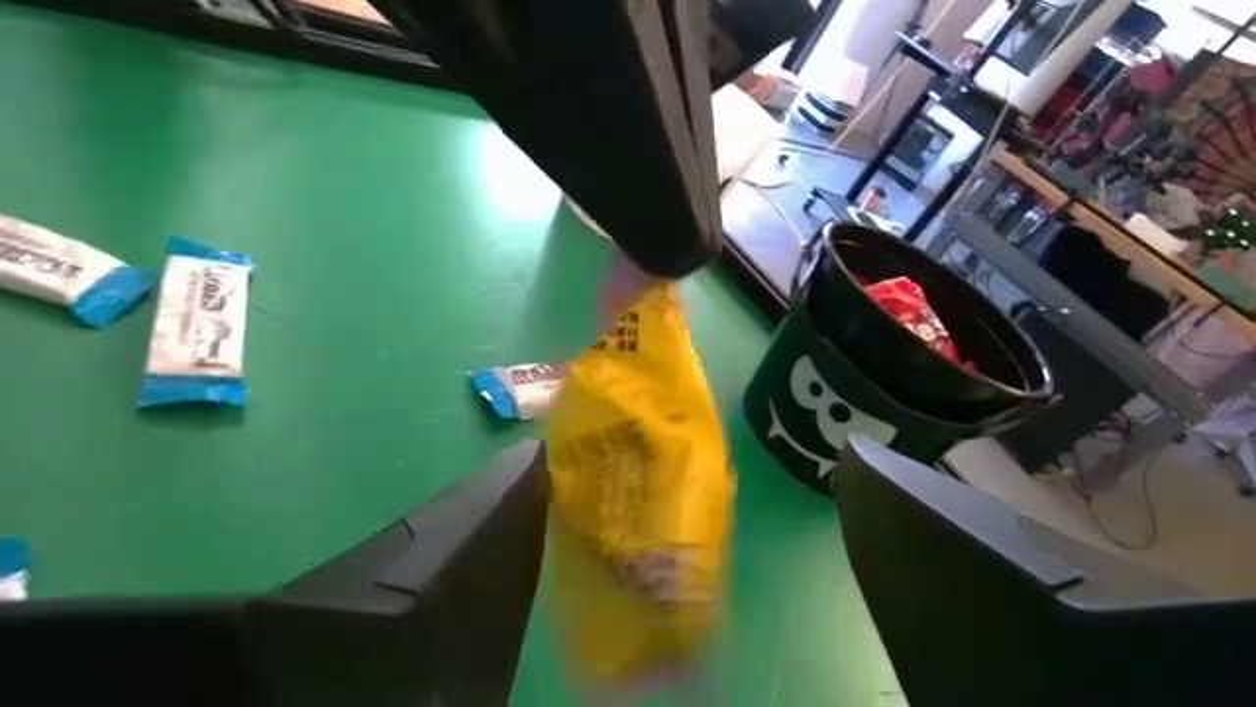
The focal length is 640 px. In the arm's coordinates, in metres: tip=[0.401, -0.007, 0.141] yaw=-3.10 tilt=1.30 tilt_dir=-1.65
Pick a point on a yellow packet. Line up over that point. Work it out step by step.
Yellow packet: at (634, 468)
Going straight down, the gripper lands at: (700, 462)
Offset right in the picture ≈ -0.012 m
Offset up in the picture ≈ -0.004 m
Picture right, in the arm's axes = (cos(yaw), sin(yaw)) = (cos(-3.10), sin(-3.10)) = (-0.999, -0.042)
Picture up, in the arm's axes = (-sin(yaw), cos(yaw)) = (0.042, -0.999)
Move = offset right × picture right + offset up × picture up = -0.012 × (-0.999, -0.042) + (-0.004) × (0.042, -0.999) = (0.012, 0.005) m
Target = tip + move = (0.401, -0.007) + (0.012, 0.005) = (0.413, -0.002) m
Distance to move = √(0.012² + 0.005²) = 0.013 m
Lined up to begin with (within 0.02 m)? 0.013 < 0.02, so yes
